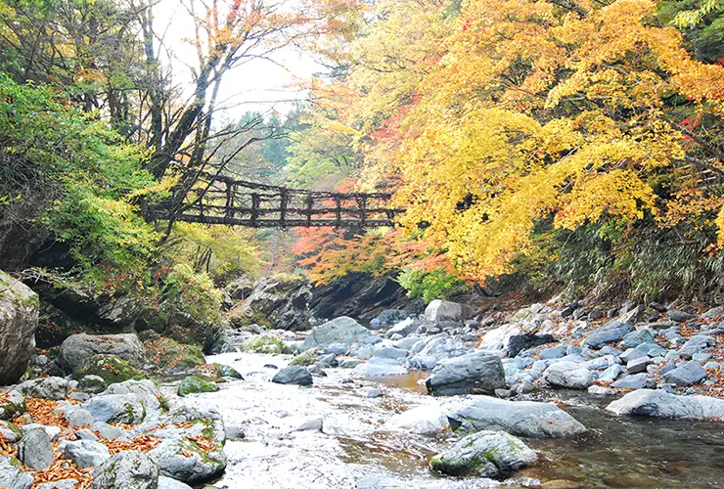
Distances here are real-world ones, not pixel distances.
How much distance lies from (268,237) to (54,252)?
2180 cm

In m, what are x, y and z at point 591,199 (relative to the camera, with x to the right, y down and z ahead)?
(3.17, -0.63, 7.29)

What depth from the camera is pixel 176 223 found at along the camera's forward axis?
1443cm

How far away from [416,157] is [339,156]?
67.3 ft

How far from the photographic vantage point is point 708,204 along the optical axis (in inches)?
314

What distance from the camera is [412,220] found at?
30.0 ft

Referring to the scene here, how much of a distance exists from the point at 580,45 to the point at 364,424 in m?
6.49

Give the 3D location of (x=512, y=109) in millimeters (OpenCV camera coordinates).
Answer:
(2751, -2482, 9672)

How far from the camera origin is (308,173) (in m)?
28.4

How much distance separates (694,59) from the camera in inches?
376

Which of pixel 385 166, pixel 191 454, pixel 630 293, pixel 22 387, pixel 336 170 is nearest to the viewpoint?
pixel 191 454

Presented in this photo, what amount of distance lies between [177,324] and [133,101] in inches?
246

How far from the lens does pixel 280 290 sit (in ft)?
72.0

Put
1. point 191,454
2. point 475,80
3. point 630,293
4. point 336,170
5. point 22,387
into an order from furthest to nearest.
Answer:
point 336,170
point 630,293
point 475,80
point 22,387
point 191,454

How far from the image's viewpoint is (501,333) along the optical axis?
12.9m

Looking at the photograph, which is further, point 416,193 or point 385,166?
point 385,166

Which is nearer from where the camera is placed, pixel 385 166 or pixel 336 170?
pixel 385 166

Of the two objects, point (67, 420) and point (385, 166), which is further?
point (385, 166)

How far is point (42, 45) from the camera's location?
10633 mm

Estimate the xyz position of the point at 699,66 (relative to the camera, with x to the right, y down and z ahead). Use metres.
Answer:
(4.27, -2.25, 6.70)

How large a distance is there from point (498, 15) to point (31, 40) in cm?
905

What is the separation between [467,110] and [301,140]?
17170mm

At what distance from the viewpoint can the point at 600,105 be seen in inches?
395
